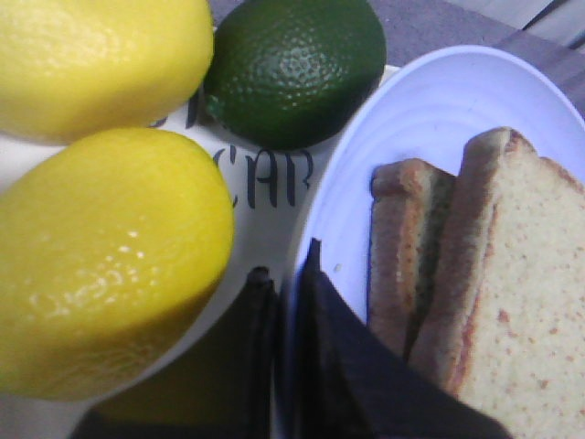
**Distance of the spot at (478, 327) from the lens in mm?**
Around 139 millimeters.

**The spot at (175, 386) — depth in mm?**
Approximately 65 millimeters.

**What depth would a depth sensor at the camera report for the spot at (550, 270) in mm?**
It's 162 millimeters away.

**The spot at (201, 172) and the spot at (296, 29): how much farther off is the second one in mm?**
by 42 millimeters

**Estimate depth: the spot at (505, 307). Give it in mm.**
About 147 millimeters from the camera.

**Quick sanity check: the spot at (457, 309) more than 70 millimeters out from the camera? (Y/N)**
Y

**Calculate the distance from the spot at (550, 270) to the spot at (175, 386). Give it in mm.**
146 millimeters or so.

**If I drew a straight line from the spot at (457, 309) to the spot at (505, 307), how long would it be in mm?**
roughly 19 millimeters

